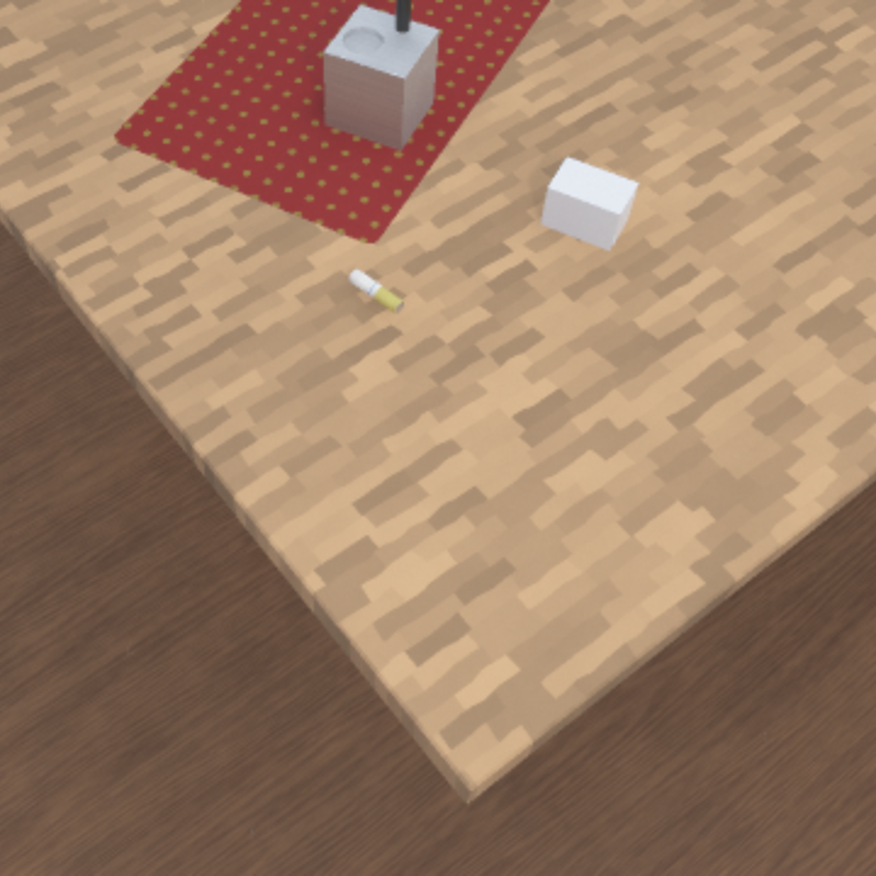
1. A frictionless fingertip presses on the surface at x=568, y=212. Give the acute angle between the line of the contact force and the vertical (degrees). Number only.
90
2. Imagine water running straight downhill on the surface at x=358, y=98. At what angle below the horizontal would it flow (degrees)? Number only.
90
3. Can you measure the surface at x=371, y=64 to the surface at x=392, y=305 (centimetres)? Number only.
18.9
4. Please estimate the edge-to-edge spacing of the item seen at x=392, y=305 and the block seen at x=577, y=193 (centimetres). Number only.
13.1
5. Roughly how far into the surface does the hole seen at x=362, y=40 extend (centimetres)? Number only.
0.6
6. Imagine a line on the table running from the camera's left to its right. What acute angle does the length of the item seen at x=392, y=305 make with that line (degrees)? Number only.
40
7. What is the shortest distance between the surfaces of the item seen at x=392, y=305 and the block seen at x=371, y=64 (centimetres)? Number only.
13.3
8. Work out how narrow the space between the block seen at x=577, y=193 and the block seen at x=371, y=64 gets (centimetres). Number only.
12.7
